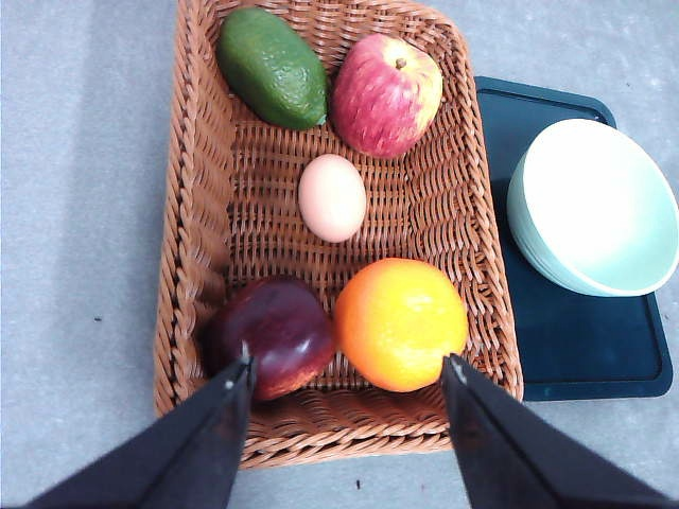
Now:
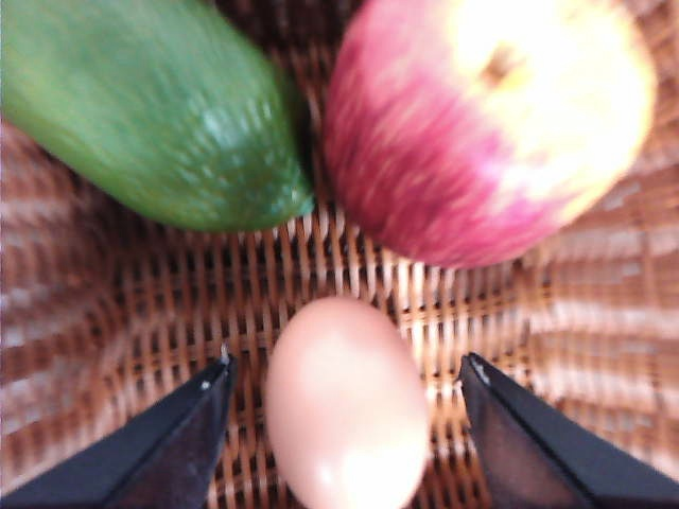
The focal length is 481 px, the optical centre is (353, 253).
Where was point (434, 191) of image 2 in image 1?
[375, 93]
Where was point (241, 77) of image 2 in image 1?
[313, 60]
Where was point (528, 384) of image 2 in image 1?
[410, 229]
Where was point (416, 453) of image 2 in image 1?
[362, 204]
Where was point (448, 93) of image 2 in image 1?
[380, 65]
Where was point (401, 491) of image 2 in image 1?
[356, 215]
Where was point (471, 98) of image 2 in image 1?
[387, 67]
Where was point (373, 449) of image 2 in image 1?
[347, 193]
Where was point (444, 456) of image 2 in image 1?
[370, 252]
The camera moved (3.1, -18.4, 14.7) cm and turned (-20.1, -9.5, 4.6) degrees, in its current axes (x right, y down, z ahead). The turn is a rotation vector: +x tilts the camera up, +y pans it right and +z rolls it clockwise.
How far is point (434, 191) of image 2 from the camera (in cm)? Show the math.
In image 1: (375, 93)
Lens distortion: small
Without the rotation = (375, 93) rotated by (20.1, 9.5, -4.6) degrees = (447, -142)
Shift in y = -142 - 191 = -333 px
Pixels from centre = -142 - 253 = -395 px
Depth = (focal length * move down - pixels from centre * move ahead) / shift = (481 * (-18.4) - (-395) * 14.7) / (-333) = (-8850.4 - (-5806.5)) / (-333) = -3043.9 / (-333) = 9.1 cm
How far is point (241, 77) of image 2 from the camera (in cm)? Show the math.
In image 1: (313, 60)
Lens distortion: small
Without the rotation = (313, 60) rotated by (20.1, 9.5, -4.6) degrees = (367, -177)
Shift in y = -177 - 77 = -254 px
Pixels from centre = -177 - 253 = -430 px
Depth = (focal length * move down - pixels from centre * move ahead) / shift = (481 * (-18.4) - (-430) * 14.7) / (-254) = (-8850.4 - (-6321)) / (-254) = -2529.4 / (-254) = 10.0 cm
